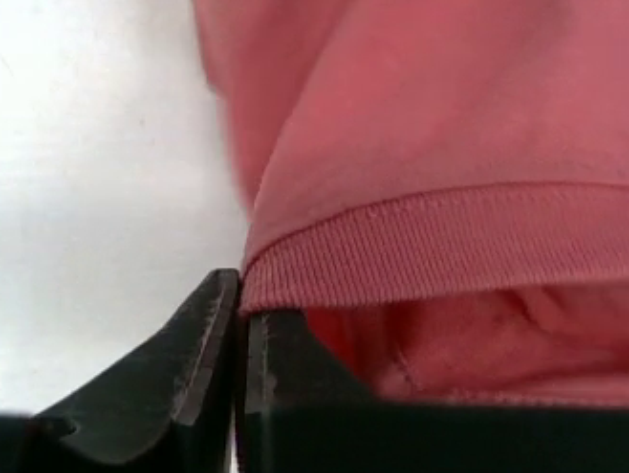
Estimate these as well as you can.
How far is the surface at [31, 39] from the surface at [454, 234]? Around 14.6 cm, point to point.
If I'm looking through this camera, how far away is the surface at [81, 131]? 22.6 cm or so.
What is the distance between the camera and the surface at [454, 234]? 13.7 cm, roughly.
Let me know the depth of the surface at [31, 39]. Estimated at 21.5 cm.
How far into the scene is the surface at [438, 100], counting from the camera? I'd say 16.2 cm.
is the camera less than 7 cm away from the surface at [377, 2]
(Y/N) N.
